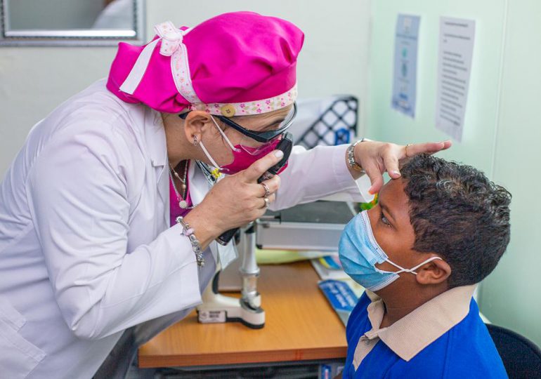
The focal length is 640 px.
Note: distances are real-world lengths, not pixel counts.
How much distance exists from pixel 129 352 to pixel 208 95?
31.2 inches

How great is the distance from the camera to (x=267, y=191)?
1.34 m

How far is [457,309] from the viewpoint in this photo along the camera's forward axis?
4.09ft

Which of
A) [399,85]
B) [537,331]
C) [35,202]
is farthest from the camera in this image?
[399,85]

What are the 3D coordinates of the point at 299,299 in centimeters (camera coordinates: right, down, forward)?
(9, 34, 195)

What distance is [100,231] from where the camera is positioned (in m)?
1.19

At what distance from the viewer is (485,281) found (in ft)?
6.09

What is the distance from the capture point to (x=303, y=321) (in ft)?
5.97

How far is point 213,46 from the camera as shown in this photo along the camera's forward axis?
1.26 metres

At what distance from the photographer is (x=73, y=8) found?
2.51 m

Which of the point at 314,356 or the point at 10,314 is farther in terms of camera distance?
the point at 314,356

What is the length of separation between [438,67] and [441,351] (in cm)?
117

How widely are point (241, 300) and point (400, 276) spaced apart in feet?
2.16

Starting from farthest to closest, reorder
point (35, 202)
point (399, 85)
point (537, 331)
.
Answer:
point (399, 85) → point (537, 331) → point (35, 202)

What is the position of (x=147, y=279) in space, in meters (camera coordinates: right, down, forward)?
(-0.24, 0.18, 1.23)

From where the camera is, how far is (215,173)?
4.96 feet

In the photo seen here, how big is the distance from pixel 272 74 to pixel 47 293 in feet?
2.13

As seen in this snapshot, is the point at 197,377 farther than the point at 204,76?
Yes

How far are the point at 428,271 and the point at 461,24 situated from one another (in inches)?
38.5

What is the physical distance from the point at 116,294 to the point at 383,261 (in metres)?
0.53

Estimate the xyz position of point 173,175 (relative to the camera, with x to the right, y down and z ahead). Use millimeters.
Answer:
(-236, -33, 1544)

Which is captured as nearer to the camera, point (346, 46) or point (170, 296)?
point (170, 296)

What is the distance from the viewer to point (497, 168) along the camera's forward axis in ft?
5.77
